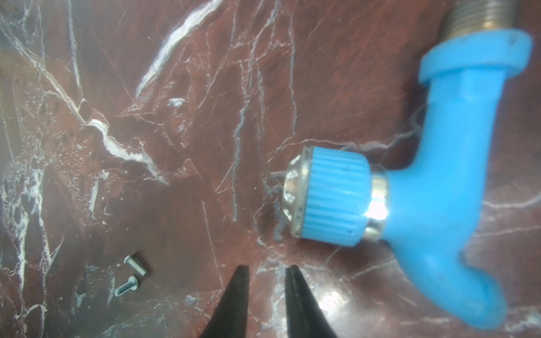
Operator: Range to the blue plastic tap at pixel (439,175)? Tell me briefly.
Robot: About 6.8 cm from the camera.
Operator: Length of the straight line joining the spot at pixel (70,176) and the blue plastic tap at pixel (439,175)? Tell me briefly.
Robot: About 30.2 cm.
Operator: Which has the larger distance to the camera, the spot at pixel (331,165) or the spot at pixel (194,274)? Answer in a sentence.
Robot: The spot at pixel (194,274) lies farther out.
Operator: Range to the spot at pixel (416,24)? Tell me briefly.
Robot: Roughly 8.7 cm.
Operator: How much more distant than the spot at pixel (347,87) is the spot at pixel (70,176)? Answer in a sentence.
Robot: My estimate is 10.3 cm.
